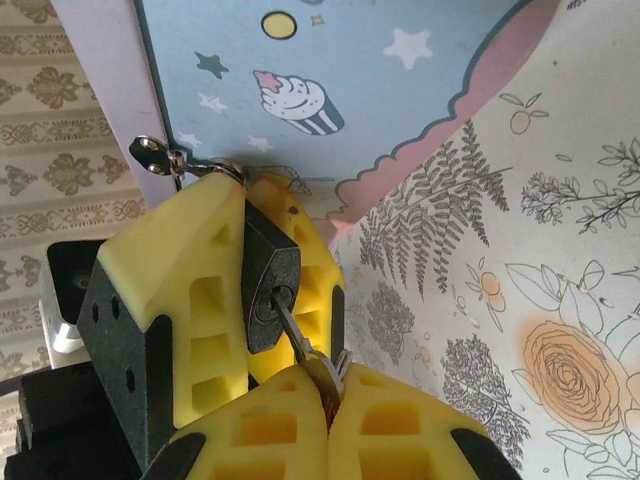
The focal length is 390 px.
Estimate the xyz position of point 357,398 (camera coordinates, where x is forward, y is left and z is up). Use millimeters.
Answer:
(74, -7, -30)

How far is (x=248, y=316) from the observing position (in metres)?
0.096

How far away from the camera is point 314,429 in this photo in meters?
0.064

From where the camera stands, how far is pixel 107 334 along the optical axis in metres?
0.097

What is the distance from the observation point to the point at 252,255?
3.77 inches

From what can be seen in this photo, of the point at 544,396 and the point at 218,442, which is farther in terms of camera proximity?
the point at 544,396

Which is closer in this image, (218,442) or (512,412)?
(218,442)

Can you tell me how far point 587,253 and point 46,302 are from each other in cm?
19.7

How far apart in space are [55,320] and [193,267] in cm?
9.7

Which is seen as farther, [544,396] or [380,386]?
[544,396]

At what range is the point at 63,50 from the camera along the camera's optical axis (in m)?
0.630

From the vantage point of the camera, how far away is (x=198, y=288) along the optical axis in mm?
93

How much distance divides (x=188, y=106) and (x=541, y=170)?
113 mm

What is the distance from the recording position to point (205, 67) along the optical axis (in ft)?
0.267

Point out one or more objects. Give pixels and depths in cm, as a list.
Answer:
- padlock (263, 285): 9.4 cm
- key (296, 338): 9.3 cm

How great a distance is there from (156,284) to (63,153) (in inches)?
26.53

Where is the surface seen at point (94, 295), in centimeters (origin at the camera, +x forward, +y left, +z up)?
(10.4, 6.2, -1.5)

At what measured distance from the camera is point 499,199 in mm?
152
